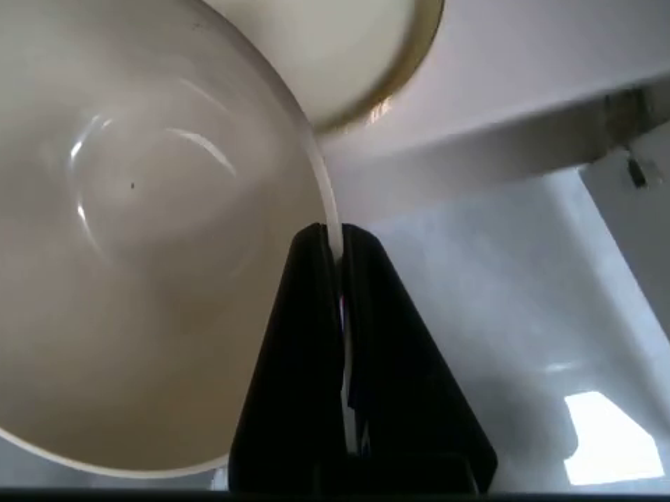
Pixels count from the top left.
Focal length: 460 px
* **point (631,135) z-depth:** 42.9 cm
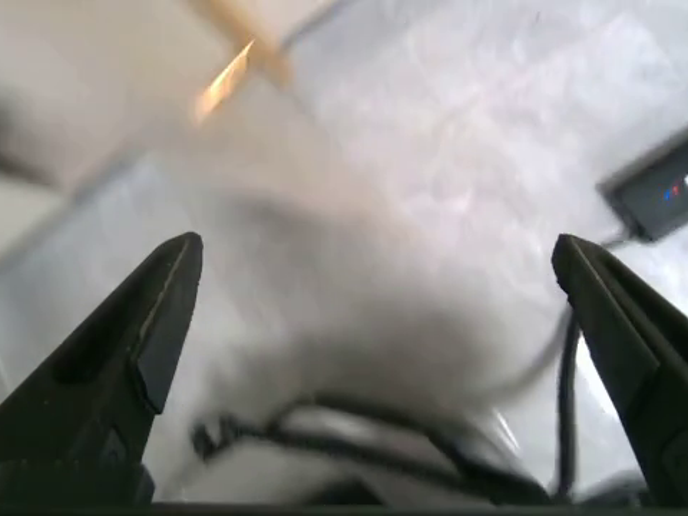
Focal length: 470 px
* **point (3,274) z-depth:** 95.5 cm
